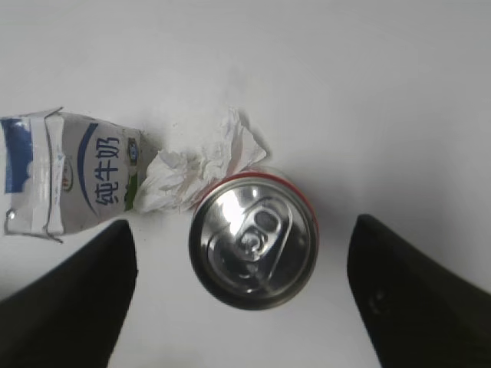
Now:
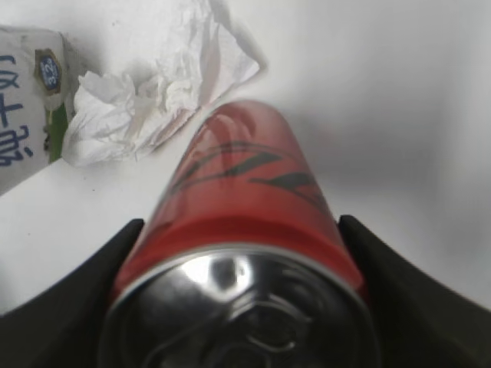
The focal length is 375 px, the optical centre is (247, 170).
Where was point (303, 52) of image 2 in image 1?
[295, 146]
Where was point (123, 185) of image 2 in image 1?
[165, 234]
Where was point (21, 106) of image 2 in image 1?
[117, 170]
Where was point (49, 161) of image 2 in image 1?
[125, 209]
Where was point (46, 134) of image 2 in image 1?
[126, 190]
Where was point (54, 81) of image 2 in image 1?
[134, 158]
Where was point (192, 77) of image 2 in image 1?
[225, 156]
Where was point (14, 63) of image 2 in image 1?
[118, 143]
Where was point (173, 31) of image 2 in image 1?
[214, 129]
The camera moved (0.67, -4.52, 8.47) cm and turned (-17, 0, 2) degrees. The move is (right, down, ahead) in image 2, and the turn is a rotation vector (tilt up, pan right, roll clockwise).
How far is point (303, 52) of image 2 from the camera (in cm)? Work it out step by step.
Match in image 1: (295, 146)
Lens distortion: small
Corrected for the turn = (295, 146) rotated by (17, 0, -2) degrees = (295, 27)
Disparity in y = 27 - 52 = -25 px
Pixels from centre = 27 - 170 = -143 px
Depth = (focal length · move down - pixels from centre · move ahead) / disparity = (375 · (-4.52) - (-143) · 8.47) / (-25) = (-1695 - (-1211.21)) / (-25) = -483.79 / (-25) = 19.4 cm
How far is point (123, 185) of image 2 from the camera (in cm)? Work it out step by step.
Match in image 1: (165, 234)
Lens distortion: small
Corrected for the turn = (165, 234) rotated by (17, 0, -2) degrees = (166, 125)
Disparity in y = 125 - 185 = -60 px
Pixels from centre = 125 - 170 = -45 px
Depth = (focal length · move down - pixels from centre · move ahead) / disparity = (375 · (-4.52) - (-45) · 8.47) / (-60) = (-1695 - (-381.15)) / (-60) = -1313.85 / (-60) = 21.9 cm
